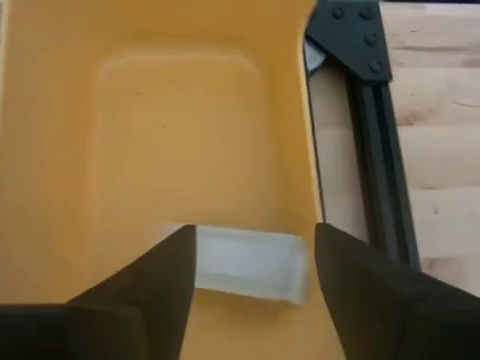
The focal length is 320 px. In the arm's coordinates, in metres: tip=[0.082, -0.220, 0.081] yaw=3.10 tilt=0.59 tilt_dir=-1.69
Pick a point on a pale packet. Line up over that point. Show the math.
Pale packet: at (245, 262)
Going straight down, the gripper lands at: (243, 242)
Gap right in the picture: about 0.001 m
Gap up in the picture: about -0.010 m
Picture right, in the arm's axes = (cos(yaw), sin(yaw)) = (cos(3.10), sin(3.10)) = (-0.999, 0.042)
Picture up, in the arm's axes = (-sin(yaw), cos(yaw)) = (-0.042, -0.999)
Move = gap right * picture right + gap up * picture up = 0.001 * (-0.999, 0.042) + (-0.010) * (-0.042, -0.999) = (-0.001, 0.010) m
Target = tip + move = (0.082, -0.220) + (-0.001, 0.010) = (0.081, -0.210) m
Length of the move = sqrt((-0.001)^2 + 0.010^2) = 0.010 m
Lined up to begin with (within 0.02 m)? 0.010 < 0.02, so yes
